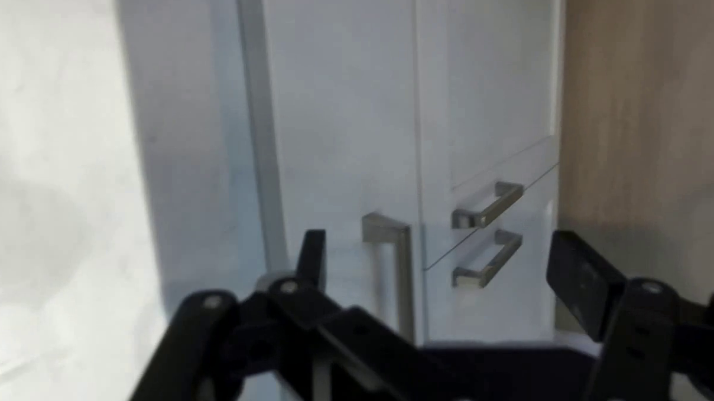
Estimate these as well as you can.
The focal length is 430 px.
Looking through the camera, the spot at pixel (202, 259) is about 17.9 cm away.
From the camera's viewpoint, the farther of the spot at pixel (507, 22) and the spot at pixel (48, 42) is the spot at pixel (507, 22).
In camera coordinates, the spot at pixel (197, 216) has a depth of 17.5 cm.
The spot at pixel (62, 87) lies at roughly 17.5 cm from the camera.
The spot at pixel (48, 42) lies at a distance from the spot at pixel (197, 216) of about 9.2 cm.
Of the two, the spot at pixel (263, 141) and the spot at pixel (536, 39), the one nearest the camera is the spot at pixel (263, 141).
